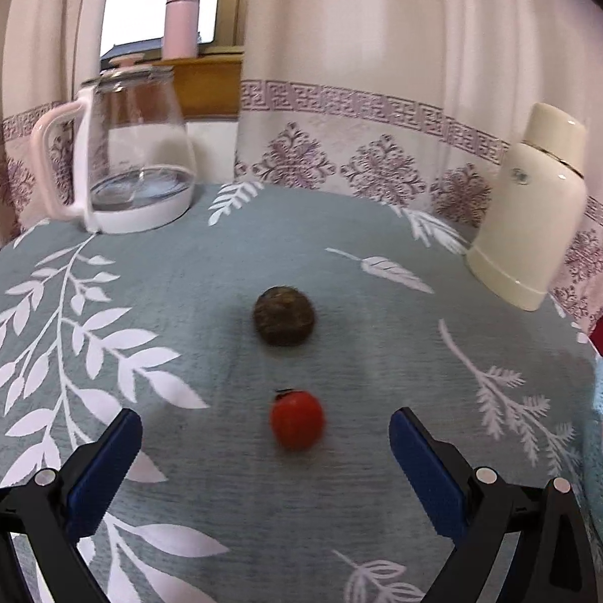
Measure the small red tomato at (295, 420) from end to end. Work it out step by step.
Real size ≈ 2.6 cm
Edge pixels: (270, 420), (324, 420)
Size in pixels = 324 − 270 = 54 px
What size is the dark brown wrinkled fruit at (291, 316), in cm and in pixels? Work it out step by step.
Real size ≈ 4.0 cm
Edge pixels: (253, 316), (314, 316)
Size in pixels = 314 − 253 = 61 px
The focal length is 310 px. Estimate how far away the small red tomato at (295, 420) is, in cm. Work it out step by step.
Depth = focal length × real size / size in pixels = 310 × 2.6 / 54 = 14.9 cm
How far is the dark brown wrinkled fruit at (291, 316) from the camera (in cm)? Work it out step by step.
Depth = focal length × real size / size in pixels = 310 × 4.0 / 61 = 20.3 cm
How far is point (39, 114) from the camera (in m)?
0.337
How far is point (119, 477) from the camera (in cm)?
8.5
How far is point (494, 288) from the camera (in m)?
0.289
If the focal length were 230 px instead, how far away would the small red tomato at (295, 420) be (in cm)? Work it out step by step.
Depth = focal length × real size / size in pixels = 230 × 2.6 / 54 = 11.1 cm
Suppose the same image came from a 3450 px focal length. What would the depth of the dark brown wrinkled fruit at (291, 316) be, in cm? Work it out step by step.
Depth = focal length × real size / size in pixels = 3450 × 4.0 / 61 = 226.2 cm
